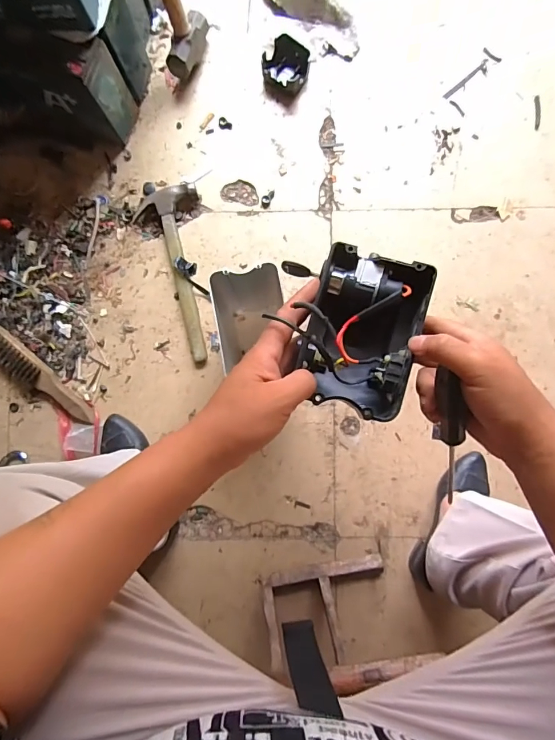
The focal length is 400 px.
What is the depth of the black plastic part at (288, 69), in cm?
73.8
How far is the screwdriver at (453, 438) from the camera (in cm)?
36.4
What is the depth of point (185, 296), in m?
0.721
